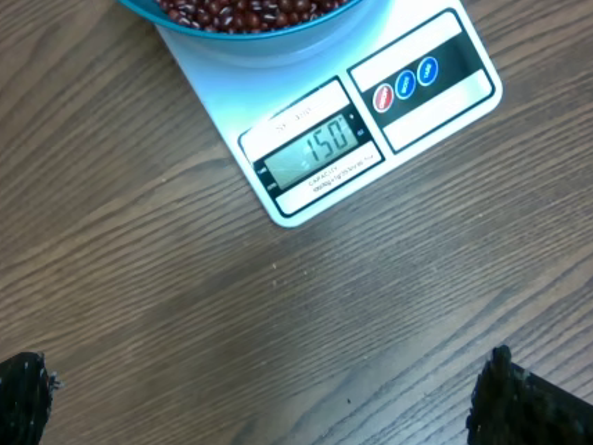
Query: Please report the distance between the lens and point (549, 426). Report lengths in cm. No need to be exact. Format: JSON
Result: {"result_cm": 8}
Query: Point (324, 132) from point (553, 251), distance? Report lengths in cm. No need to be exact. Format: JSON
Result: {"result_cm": 16}
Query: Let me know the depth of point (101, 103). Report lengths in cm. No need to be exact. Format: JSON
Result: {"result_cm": 28}
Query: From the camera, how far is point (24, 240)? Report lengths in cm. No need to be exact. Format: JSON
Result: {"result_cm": 28}
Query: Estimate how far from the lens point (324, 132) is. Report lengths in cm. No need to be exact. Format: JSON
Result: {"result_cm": 26}
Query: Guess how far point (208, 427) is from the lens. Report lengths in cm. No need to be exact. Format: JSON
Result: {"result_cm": 28}
